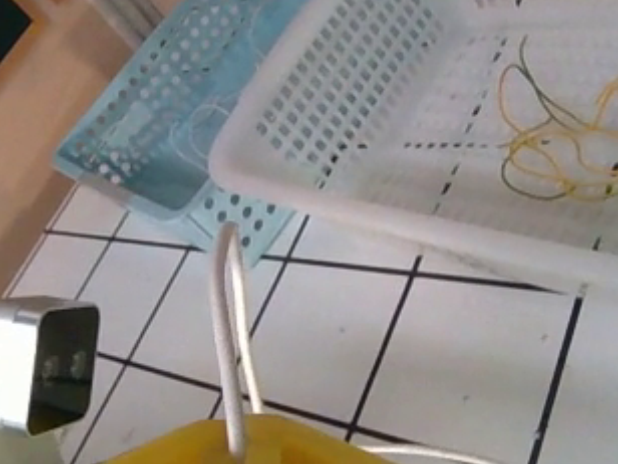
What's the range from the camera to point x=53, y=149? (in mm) 827
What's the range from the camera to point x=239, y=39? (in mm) 734
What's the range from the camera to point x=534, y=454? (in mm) 394
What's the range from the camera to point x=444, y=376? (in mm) 441
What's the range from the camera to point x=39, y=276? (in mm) 703
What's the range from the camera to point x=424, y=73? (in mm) 575
